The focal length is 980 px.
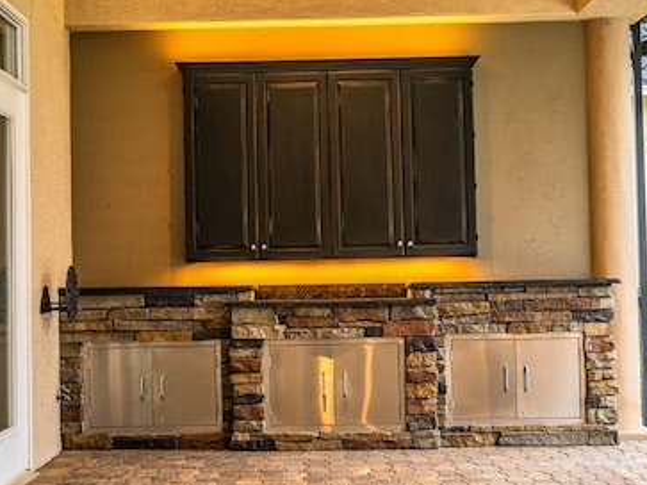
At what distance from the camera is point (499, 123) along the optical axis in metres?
6.34

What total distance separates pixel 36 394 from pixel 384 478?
1941mm

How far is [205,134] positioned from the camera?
6.08 metres

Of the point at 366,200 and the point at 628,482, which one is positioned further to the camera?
the point at 366,200

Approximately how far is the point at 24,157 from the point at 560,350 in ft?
10.8

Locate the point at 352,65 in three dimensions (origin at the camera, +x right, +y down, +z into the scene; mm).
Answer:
(177, -1102, 6094)

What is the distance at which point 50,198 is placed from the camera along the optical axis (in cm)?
571

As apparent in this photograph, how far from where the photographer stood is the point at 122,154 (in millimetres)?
6271

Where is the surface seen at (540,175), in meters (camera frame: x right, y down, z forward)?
(1.39, -0.43, 6.33)

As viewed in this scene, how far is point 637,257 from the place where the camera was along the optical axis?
6.25 metres

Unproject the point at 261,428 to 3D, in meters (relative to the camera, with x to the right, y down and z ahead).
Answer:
(-0.37, 1.09, 5.78)

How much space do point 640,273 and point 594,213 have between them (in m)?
0.55

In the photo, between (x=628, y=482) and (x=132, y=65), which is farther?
(x=132, y=65)

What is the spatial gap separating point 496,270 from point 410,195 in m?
0.77

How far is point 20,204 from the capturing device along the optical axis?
5.07m

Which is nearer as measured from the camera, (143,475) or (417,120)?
(143,475)

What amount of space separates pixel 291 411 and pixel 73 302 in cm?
142

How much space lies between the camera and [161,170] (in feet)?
20.6

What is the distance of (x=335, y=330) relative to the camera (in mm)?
5783

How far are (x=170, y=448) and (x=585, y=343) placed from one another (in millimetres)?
2565

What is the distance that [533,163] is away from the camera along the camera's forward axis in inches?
249
